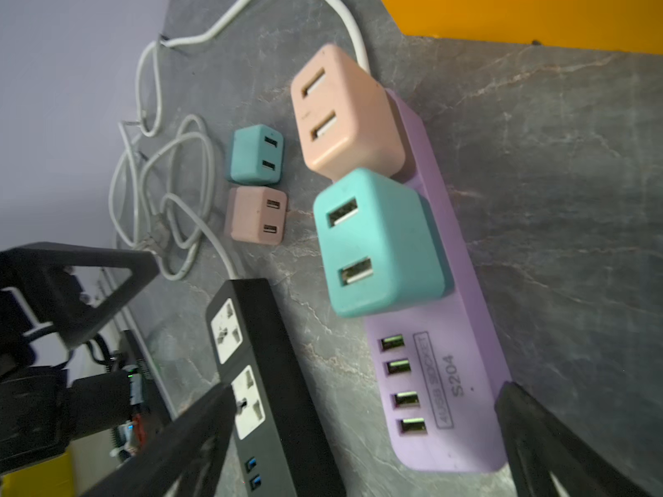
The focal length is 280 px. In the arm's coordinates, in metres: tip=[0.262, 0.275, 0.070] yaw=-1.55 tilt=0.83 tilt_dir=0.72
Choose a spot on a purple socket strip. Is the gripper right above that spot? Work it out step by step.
Purple socket strip: pixel (458, 387)
Going straight down, the gripper lands at: (403, 374)
Gap right in the image ≈ 0.024 m
Gap up in the image ≈ 0.000 m
Image right, in the arm's axes = (cos(yaw), sin(yaw)) = (cos(-1.55), sin(-1.55)) = (0.021, -1.000)
Image up, in the arm's axes = (-sin(yaw), cos(yaw)) = (1.000, 0.021)
Move = gap right × image right + gap up × image up = 0.024 × (0.021, -1.000) + 0.000 × (1.000, 0.021) = (0.001, -0.024) m
Goal = tip + move = (0.262, 0.275) + (0.001, -0.024) = (0.263, 0.251) m
Length of the move = √(0.001² + (-0.024)²) = 0.024 m
Lined up (within 0.02 m)? 0.024 ≥ 0.02, so no
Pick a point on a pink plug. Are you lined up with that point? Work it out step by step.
Pink plug: pixel (341, 112)
Going straight down, the gripper lands at: (403, 374)
Gap right in the image ≈ 0.001 m
Gap up in the image ≈ 0.091 m
Image right, in the arm's axes = (cos(yaw), sin(yaw)) = (cos(-1.55), sin(-1.55)) = (0.021, -1.000)
Image up, in the arm's axes = (-sin(yaw), cos(yaw)) = (1.000, 0.021)
Move = gap right × image right + gap up × image up = 0.001 × (0.021, -1.000) + 0.091 × (1.000, 0.021) = (0.091, 0.001) m
Goal = tip + move = (0.262, 0.275) + (0.091, 0.001) = (0.353, 0.276) m
Length of the move = √(0.091² + 0.001²) = 0.091 m
Lined up (within 0.02 m)? 0.091 ≥ 0.02, so no
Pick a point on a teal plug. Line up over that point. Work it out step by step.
Teal plug: pixel (376, 240)
Going straight down, the gripper lands at: (403, 374)
Gap right in the image ≈ 0.015 m, after correcting for the viewing angle (in raw pixels, the point is left of the landing spot)
Gap up in the image ≈ 0.048 m
Image right, in the arm's axes = (cos(yaw), sin(yaw)) = (cos(-1.55), sin(-1.55)) = (0.021, -1.000)
Image up, in the arm's axes = (-sin(yaw), cos(yaw)) = (1.000, 0.021)
Move = gap right × image right + gap up × image up = 0.015 × (0.021, -1.000) + 0.048 × (1.000, 0.021) = (0.048, -0.014) m
Goal = tip + move = (0.262, 0.275) + (0.048, -0.014) = (0.310, 0.261) m
Length of the move = √(0.048² + (-0.014)²) = 0.050 m
Lined up already (within 0.02 m)? 0.050 ≥ 0.02, so no
